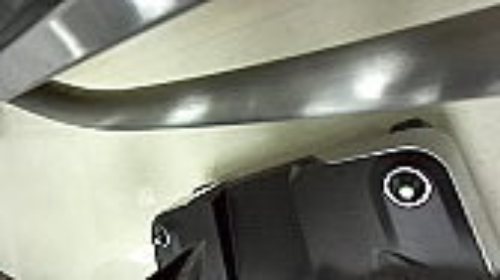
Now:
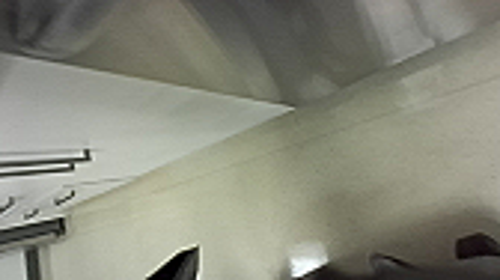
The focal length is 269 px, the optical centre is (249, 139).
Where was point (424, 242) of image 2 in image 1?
[358, 135]
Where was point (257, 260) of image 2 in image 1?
[189, 153]
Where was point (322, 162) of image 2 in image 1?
[273, 46]
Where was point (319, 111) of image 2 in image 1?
out of view
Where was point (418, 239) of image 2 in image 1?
[353, 132]
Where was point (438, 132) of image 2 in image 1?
[403, 14]
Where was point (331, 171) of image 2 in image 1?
[281, 56]
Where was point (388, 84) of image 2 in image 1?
out of view
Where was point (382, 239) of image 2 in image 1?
[318, 132]
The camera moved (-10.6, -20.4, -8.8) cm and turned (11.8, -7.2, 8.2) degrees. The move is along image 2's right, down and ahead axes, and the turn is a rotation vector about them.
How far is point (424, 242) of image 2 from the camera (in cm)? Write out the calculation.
Match in image 1: (358, 135)
Lens distortion: small
Without the rotation = (358, 135) rotated by (-11.8, 7.2, -8.2) degrees = (404, 173)
Disparity in y = 173 - 242 = -69 px
Pixels from centre = 173 - 139 = 34 px
Depth = (focal length * move down - pixels from centre * move ahead) / disparity = (269 * (-20.4) - 34 * (-8.8)) / (-69) = (-5487.6 - (-299.2)) / (-69) = -5188.4 / (-69) = 75.2 cm
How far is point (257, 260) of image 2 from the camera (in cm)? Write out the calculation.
Match in image 1: (189, 153)
Lens distortion: small
Without the rotation = (189, 153) rotated by (-11.8, 7.2, -8.2) degrees = (229, 215)
Disparity in y = 215 - 260 = -45 px
Pixels from centre = 215 - 139 = 76 px
Depth = (focal length * move down - pixels from centre * move ahead) / disparity = (269 * (-20.4) - 76 * (-8.8)) / (-45) = (-5487.6 - (-668.8)) / (-45) = -4818.8 / (-45) = 107.1 cm
